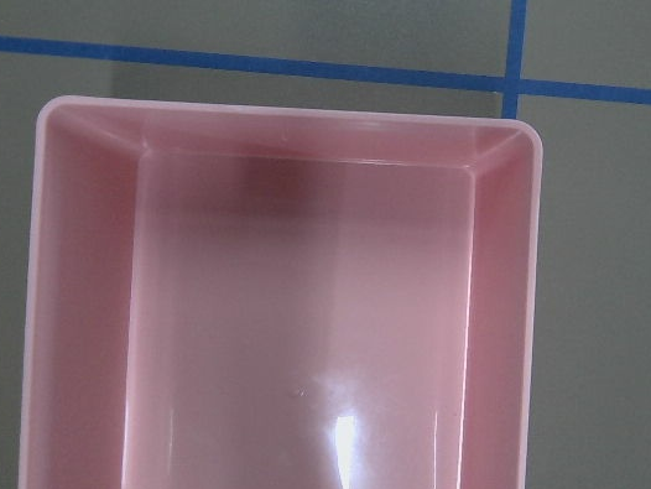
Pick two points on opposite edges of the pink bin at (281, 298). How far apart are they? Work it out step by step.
Actual size ≈ 24.6 cm
Opposite edges: (28, 314), (530, 341)
Size in pixels = √((530 - 28)² + (341 - 314)²) = 503 px
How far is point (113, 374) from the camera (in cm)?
36.1
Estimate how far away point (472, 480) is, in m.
0.361
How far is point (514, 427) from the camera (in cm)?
29.0
